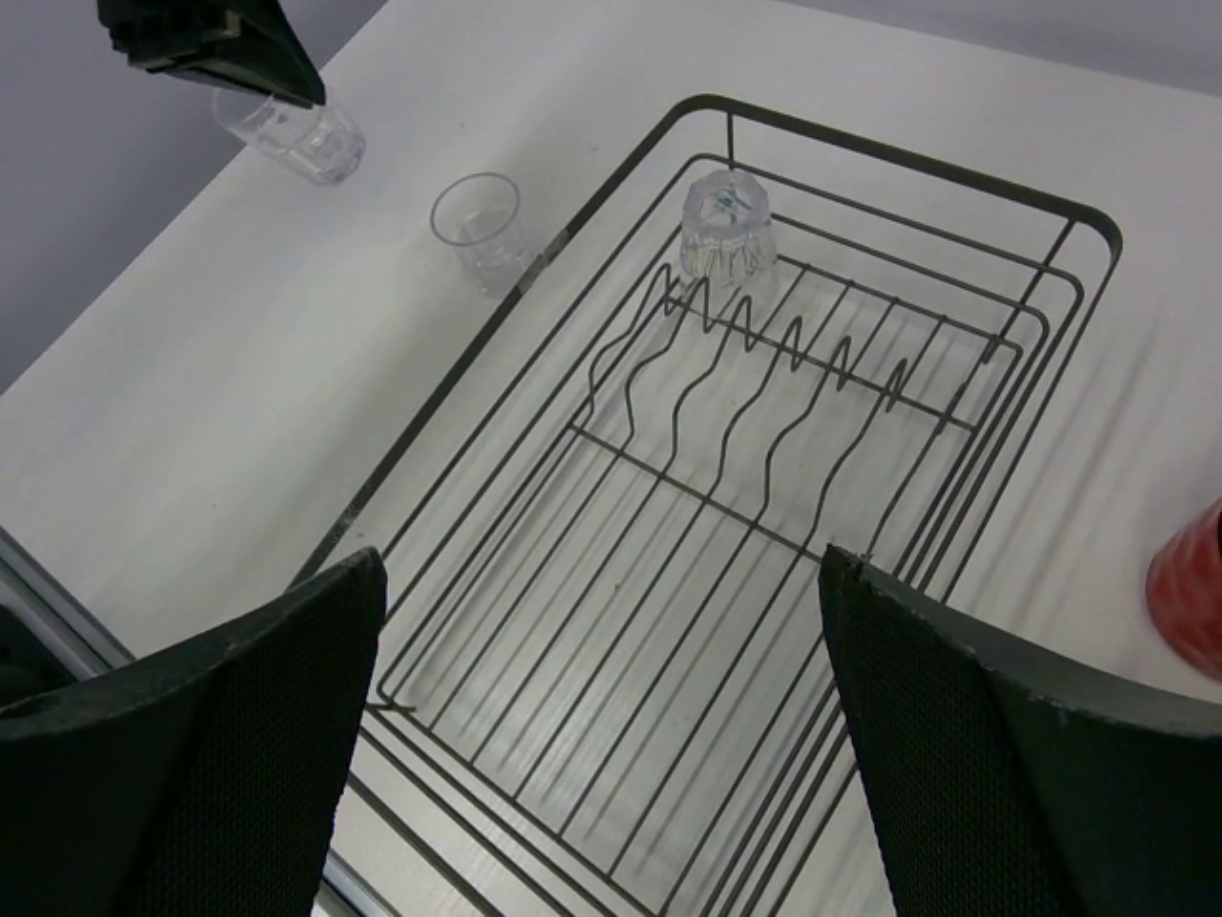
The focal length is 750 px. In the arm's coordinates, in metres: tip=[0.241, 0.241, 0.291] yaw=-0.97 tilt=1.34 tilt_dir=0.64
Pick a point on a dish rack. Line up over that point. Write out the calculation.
Dish rack: pixel (604, 514)
Spot straight below the gripper: (710, 735)
Gap right in the picture ≈ -0.055 m
Gap up in the picture ≈ 0.129 m
Picture right, in the arm's axes = (cos(yaw), sin(yaw)) = (cos(-0.97), sin(-0.97)) = (0.565, -0.825)
Picture up, in the arm's axes = (-sin(yaw), cos(yaw)) = (0.825, 0.565)
Move = gap right × picture right + gap up × picture up = -0.055 × (0.565, -0.825) + 0.129 × (0.825, 0.565) = (0.075, 0.118) m
New position = tip + move = (0.241, 0.241) + (0.075, 0.118) = (0.316, 0.359) m
Length of the move = √(0.075² + 0.118²) = 0.140 m
Lined up to begin with (within 0.02 m)? 0.140 ≥ 0.02, so no
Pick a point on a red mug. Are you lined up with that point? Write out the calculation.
Red mug: pixel (1186, 572)
Spot straight below the gripper: (710, 735)
Gap right in the picture ≈ 0.223 m
Gap up in the picture ≈ 0.055 m
Picture right, in the arm's axes = (cos(yaw), sin(yaw)) = (cos(-0.97), sin(-0.97)) = (0.565, -0.825)
Picture up, in the arm's axes = (-sin(yaw), cos(yaw)) = (0.825, 0.565)
Move = gap right × picture right + gap up × picture up = 0.223 × (0.565, -0.825) + 0.055 × (0.825, 0.565) = (0.171, -0.153) m
New position = tip + move = (0.241, 0.241) + (0.171, -0.153) = (0.412, 0.088) m
Length of the move = √(0.171² + (-0.153)²) = 0.229 m
Lined up (within 0.02 m)? 0.229 ≥ 0.02, so no
